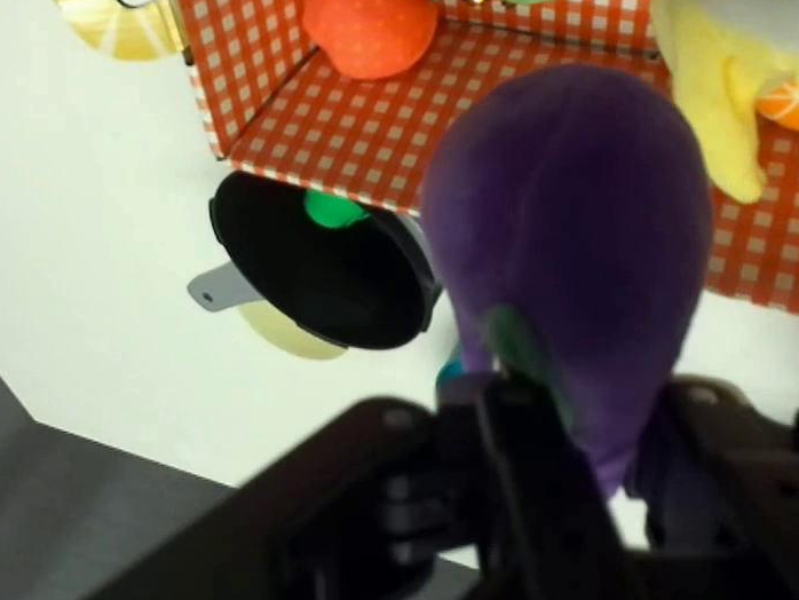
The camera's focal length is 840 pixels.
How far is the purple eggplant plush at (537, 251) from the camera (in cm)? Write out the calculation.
Physical span ≈ 5.1 cm
Opposite edges: (420, 204), (693, 315)
Apparent span = √((693 − 420)² + (315 − 204)²) = 295 px
Distance from the camera = focal length × physical span ÷ apparent span = 840 × 5.1 ÷ 295 = 14.5 cm
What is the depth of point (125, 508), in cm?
160.8
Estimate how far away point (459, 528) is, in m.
0.124
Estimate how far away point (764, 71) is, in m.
0.212
